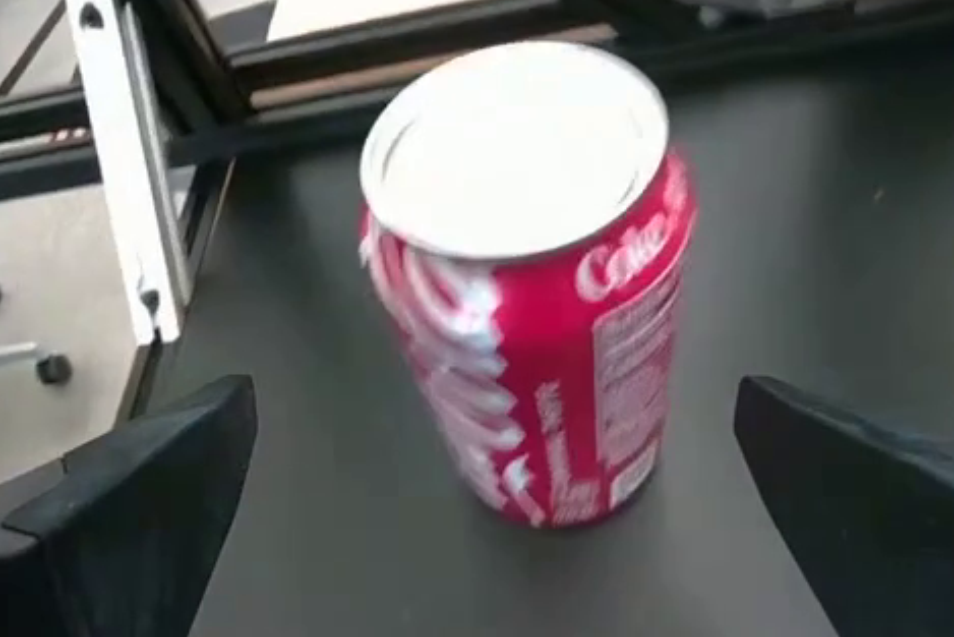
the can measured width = 2.2 in
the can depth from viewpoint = 4.2 in
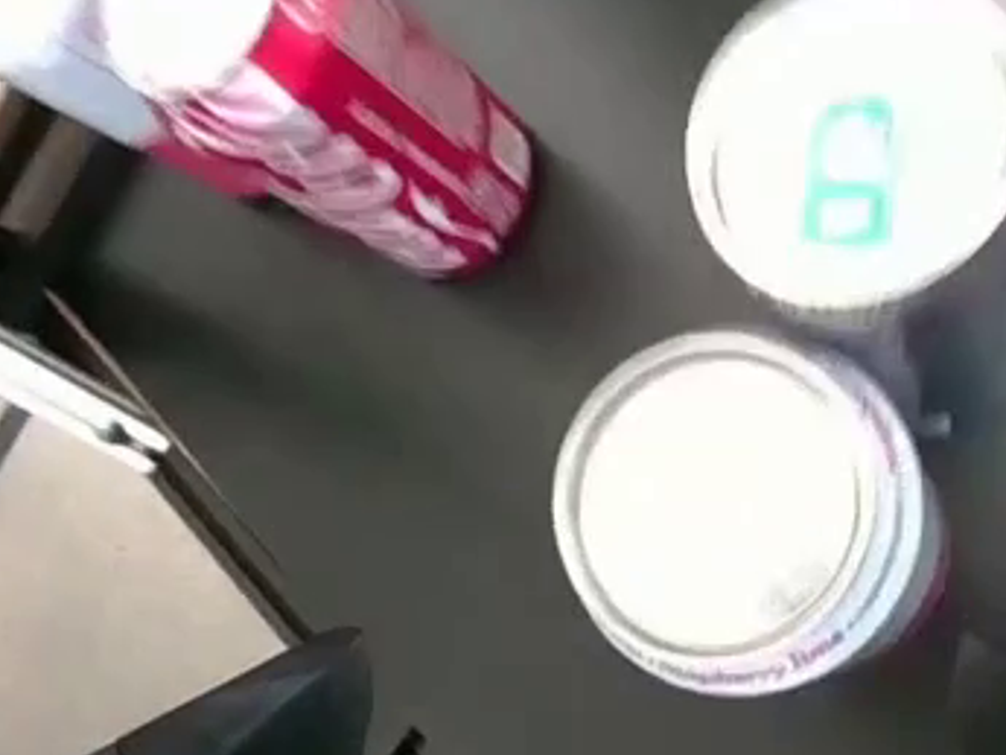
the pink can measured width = 2.5 in
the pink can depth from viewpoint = 6.3 in
